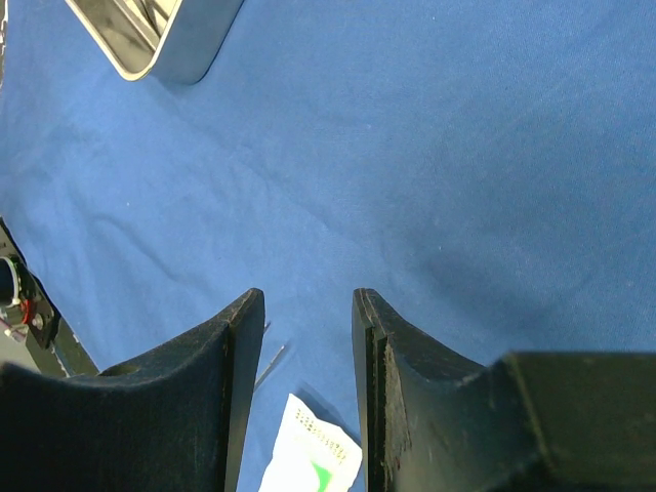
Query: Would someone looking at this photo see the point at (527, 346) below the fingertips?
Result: Yes.
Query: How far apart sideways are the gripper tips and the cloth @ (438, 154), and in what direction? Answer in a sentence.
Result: The lateral move that lines the hand up with the cloth @ (438, 154) is 6.4 centimeters to the right.
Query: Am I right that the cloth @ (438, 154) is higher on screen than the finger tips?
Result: Yes.
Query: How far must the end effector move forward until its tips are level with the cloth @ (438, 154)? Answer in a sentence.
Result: The cloth @ (438, 154) lies ahead of the gripper tips, along the gripper axis, by 8.1 centimeters.
